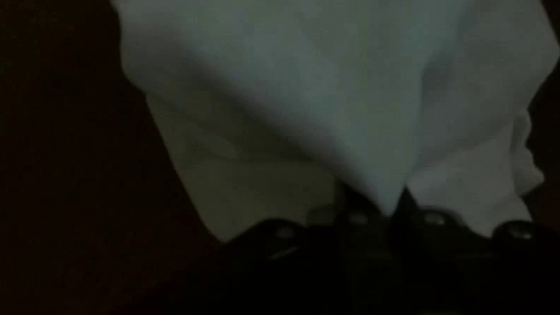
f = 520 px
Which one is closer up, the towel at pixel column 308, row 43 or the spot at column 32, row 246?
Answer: towel at pixel column 308, row 43
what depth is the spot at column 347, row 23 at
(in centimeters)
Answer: 13.4
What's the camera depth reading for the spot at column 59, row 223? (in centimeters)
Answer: 28.2
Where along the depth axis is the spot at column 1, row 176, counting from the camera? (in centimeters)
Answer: 28.9
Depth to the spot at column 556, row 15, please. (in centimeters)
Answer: 27.9
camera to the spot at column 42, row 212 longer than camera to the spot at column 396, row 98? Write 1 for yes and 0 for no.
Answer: 1
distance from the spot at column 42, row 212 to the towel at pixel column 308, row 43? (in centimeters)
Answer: 21.4
